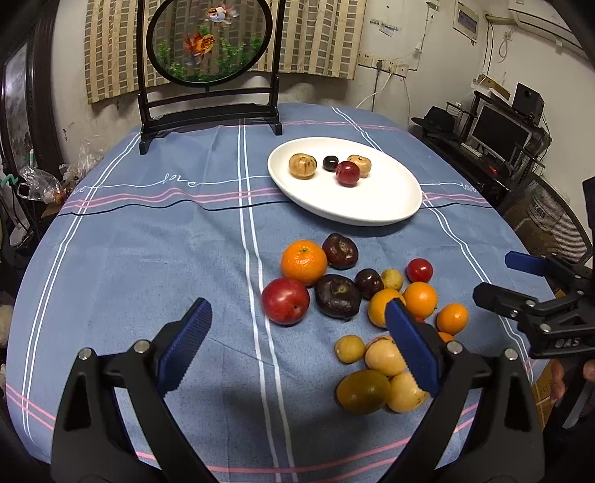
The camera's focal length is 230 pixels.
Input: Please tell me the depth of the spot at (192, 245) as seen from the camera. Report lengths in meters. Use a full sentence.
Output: The spot at (192, 245) appears at a camera distance of 0.24 m.
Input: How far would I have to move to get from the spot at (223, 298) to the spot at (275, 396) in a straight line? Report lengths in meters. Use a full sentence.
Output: The distance from the spot at (223, 298) to the spot at (275, 396) is 0.11 m.
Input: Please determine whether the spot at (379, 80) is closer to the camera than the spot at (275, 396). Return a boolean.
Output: false
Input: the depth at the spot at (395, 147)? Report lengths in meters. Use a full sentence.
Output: The estimated depth of the spot at (395, 147) from the camera is 0.51 m.
